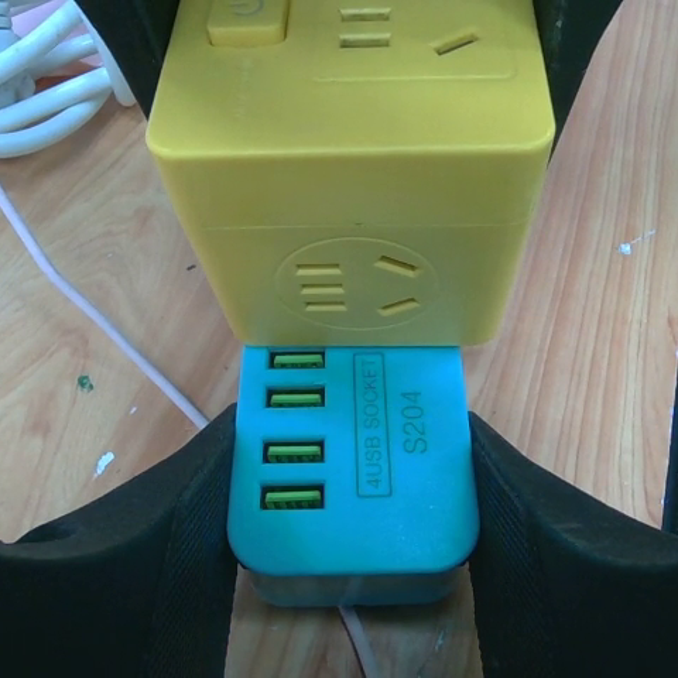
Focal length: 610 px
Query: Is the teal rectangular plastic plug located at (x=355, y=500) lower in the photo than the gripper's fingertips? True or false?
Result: true
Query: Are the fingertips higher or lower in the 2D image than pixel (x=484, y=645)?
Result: higher
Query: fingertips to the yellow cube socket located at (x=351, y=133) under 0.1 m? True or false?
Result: true
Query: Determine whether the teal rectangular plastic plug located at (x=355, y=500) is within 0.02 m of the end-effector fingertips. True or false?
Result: false
